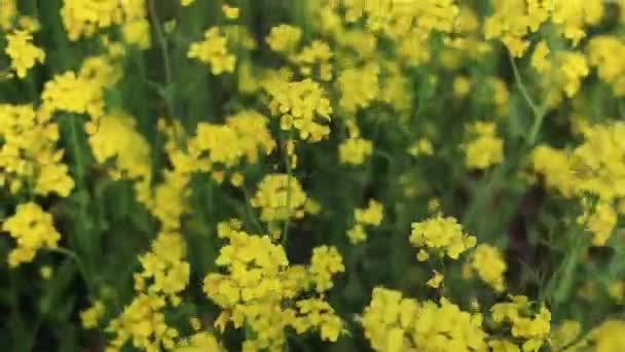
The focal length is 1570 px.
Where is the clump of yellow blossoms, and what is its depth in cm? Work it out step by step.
Location: (79, 90)
Opposite edges: (38, 111), (114, 71)
Size in pixels = sqrt((114 - 38)^2 + (111 - 71)^2) = 86 px
Real size ≈ 6.0 cm
Distance from the camera = focal length * real size / size in pixels = 1570 * 6.0 / 86 = 109.5 cm
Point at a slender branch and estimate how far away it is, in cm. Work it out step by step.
Location: (529, 102)
Opposite edges: (510, 55), (535, 142)
Size in pixels = sqrt((535 - 510)^2 + (142 - 55)^2) = 91 px
Real size ≈ 6.6 cm
Distance from the camera = focal length * real size / size in pixels = 1570 * 6.6 / 91 = 113.9 cm
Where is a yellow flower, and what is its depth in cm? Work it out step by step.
Location: (301, 107)
Opposite edges: (272, 82), (329, 133)
Size in pixels = sqrt((329 - 272)^2 + (133 - 82)^2) = 76 px
Real size ≈ 4.9 cm
Distance from the camera = focal length * real size / size in pixels = 1570 * 4.9 / 76 = 101.2 cm
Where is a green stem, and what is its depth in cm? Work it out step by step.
Location: (288, 189)
Opposite edges: (285, 246), (291, 130)
Size in pixels = sqrt((291 - 285)^2 + (246 - 130)^2) = 116 px
Real size ≈ 7.6 cm
Distance from the camera = focal length * real size / size in pixels = 1570 * 7.6 / 116 = 102.9 cm
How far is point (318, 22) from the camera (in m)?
1.21
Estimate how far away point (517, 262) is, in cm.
124.5
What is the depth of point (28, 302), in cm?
118.7
